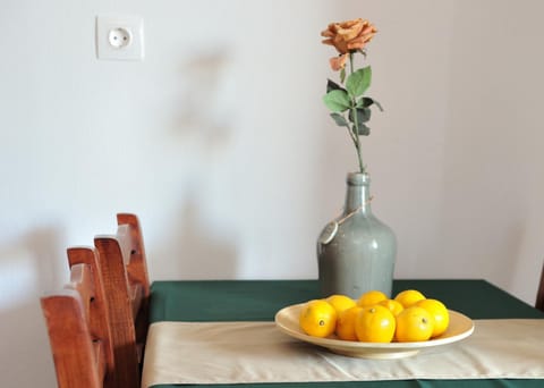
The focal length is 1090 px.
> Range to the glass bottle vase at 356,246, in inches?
approximately 74.7 in
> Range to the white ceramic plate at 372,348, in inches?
approximately 62.8 in
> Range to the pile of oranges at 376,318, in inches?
approximately 62.7 in
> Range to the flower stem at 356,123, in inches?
approximately 76.3 in
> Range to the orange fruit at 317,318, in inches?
approximately 64.6 in
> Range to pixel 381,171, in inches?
approximately 92.3 in
